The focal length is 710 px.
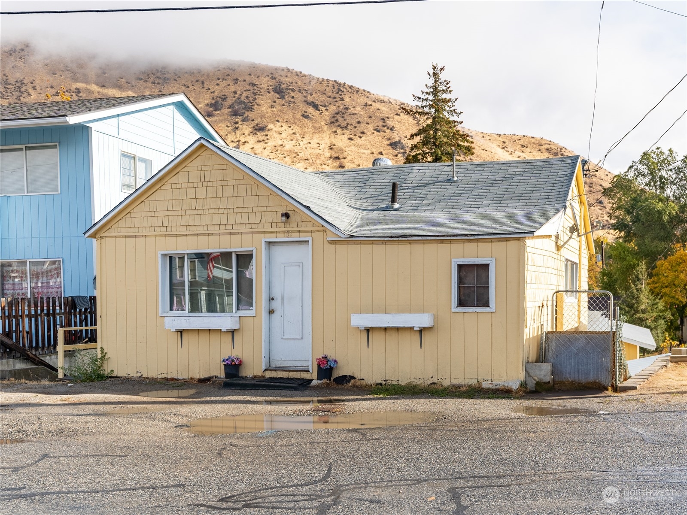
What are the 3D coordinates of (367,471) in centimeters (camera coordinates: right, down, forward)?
(22, 196, 651)

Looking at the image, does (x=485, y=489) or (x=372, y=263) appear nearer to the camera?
(x=485, y=489)

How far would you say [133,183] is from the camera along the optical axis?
19.2m

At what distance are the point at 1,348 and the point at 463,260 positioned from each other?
967cm

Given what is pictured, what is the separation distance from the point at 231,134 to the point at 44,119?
61.4m

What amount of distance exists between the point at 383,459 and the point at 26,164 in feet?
47.8

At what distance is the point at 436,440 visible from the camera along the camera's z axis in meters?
7.76

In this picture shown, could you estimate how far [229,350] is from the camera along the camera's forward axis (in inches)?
505

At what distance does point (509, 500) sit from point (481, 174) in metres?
10.7

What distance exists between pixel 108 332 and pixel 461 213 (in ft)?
23.2

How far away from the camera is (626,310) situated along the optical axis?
2309 cm

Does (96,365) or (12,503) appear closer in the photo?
(12,503)

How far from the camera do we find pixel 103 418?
9.48 m

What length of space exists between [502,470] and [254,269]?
283 inches

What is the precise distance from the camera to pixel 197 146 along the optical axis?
13.0 metres

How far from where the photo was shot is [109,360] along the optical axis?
13.6 metres

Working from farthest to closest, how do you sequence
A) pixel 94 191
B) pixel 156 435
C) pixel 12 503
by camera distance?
pixel 94 191, pixel 156 435, pixel 12 503

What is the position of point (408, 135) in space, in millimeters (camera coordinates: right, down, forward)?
(7256, -13579, 79562)

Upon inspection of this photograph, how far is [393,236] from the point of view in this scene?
11789mm

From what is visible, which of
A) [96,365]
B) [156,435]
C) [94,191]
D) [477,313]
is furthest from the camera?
[94,191]

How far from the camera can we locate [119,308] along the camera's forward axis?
13.6m

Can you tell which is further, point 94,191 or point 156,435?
point 94,191

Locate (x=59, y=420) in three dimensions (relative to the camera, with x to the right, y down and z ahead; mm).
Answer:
(-3726, 2135, 9344)
